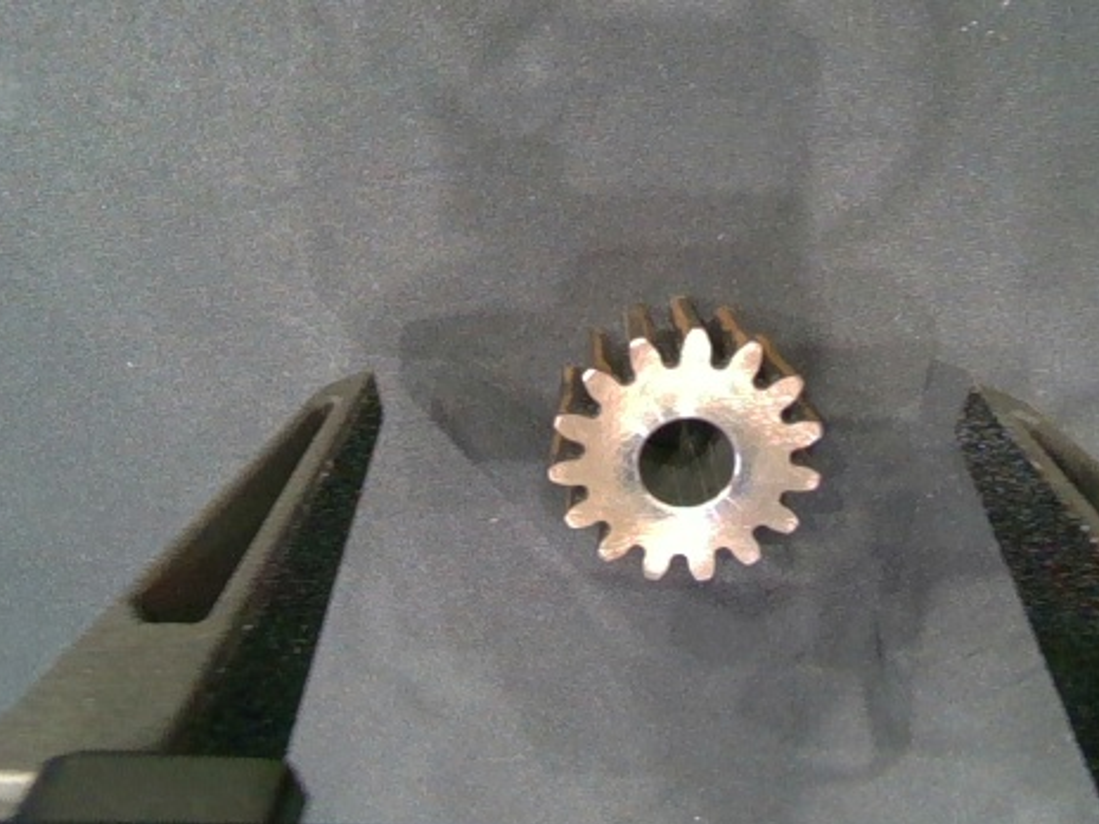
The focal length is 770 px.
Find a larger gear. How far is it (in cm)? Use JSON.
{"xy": [657, 462], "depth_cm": 13.3}
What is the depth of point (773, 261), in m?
0.14
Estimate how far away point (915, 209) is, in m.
0.13
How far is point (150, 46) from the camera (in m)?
0.12
